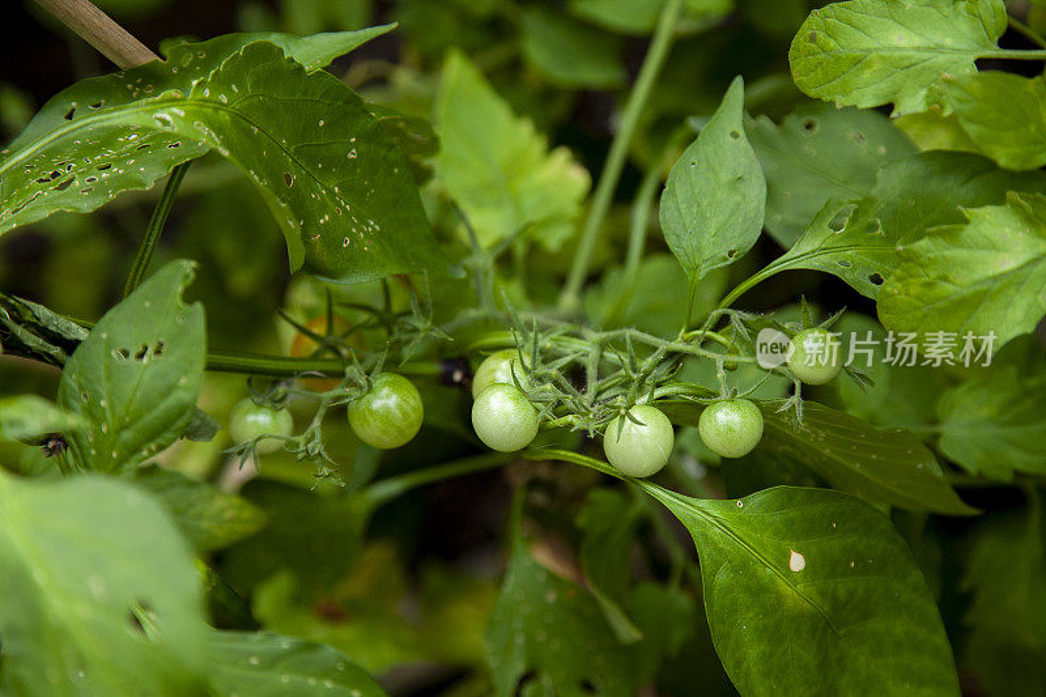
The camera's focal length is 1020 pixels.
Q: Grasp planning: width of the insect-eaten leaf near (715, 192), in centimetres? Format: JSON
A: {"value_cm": 2.2}
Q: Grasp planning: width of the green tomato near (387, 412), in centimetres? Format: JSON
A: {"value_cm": 1.7}
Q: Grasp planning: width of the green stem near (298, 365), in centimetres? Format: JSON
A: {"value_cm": 0.4}
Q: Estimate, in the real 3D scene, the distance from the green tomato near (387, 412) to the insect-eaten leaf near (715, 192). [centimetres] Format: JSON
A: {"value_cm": 8.9}
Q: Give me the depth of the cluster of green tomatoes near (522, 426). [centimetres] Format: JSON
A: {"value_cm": 21.2}
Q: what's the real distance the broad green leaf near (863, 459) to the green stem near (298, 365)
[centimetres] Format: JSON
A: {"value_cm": 13.2}
